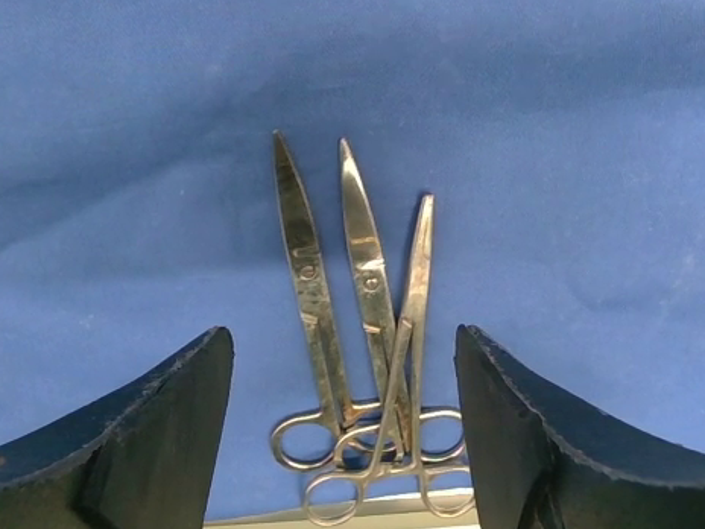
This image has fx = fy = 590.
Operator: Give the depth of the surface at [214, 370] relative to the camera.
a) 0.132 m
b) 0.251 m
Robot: a
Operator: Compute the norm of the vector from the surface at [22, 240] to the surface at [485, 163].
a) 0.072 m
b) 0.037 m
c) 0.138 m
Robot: c
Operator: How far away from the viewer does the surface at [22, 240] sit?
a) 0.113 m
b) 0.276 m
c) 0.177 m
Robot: c
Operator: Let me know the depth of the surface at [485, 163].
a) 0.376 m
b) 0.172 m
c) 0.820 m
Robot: b
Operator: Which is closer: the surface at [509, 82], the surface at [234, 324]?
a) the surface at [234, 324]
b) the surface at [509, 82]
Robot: b
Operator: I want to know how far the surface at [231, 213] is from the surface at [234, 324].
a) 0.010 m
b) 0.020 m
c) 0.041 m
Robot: c
